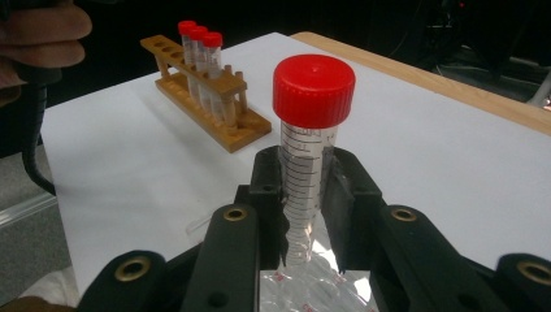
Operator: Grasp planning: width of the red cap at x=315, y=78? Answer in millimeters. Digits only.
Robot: 16
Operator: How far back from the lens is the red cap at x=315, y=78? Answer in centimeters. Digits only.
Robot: 5.6
